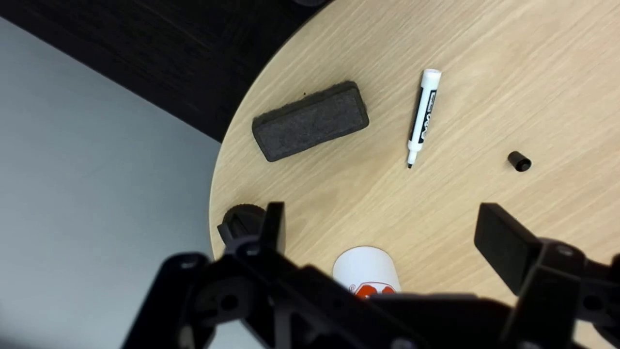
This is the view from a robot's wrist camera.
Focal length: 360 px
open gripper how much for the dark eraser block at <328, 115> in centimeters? 5.2
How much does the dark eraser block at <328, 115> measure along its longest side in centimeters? 12.3
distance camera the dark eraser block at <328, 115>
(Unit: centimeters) 38.0
